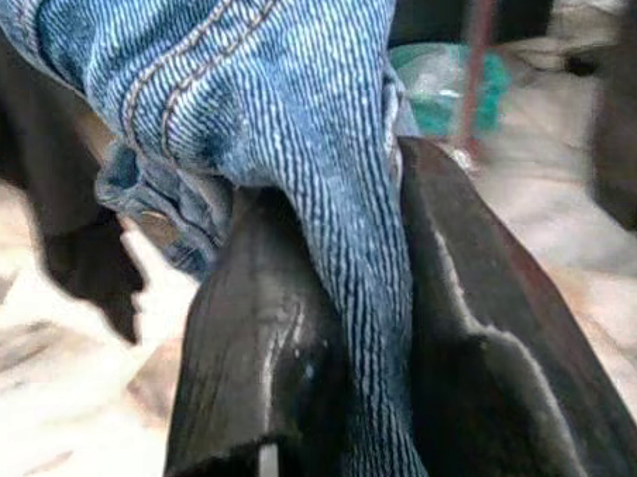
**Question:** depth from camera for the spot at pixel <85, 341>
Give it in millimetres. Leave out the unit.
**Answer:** 949

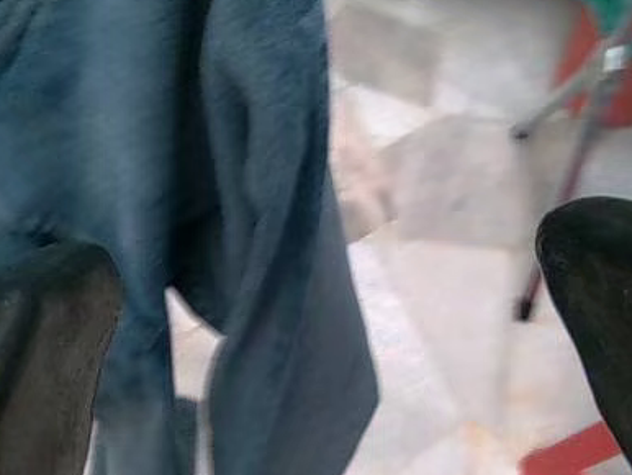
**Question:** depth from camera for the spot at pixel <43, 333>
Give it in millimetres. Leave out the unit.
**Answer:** 68

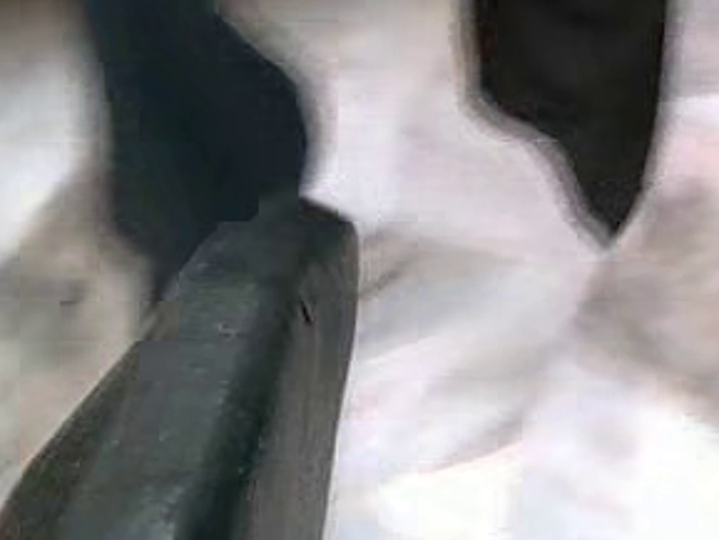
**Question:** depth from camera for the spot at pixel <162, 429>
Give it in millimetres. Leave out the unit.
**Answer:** 64

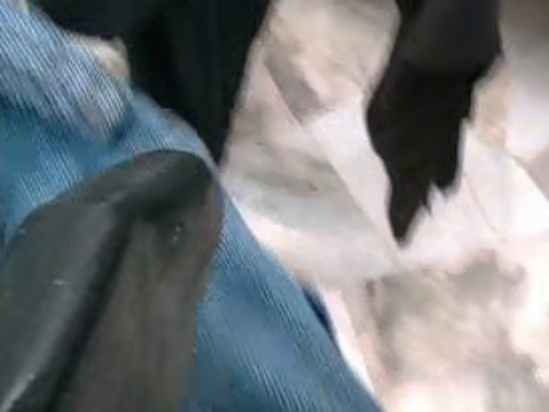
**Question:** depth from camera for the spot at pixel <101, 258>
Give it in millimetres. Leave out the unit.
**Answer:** 72

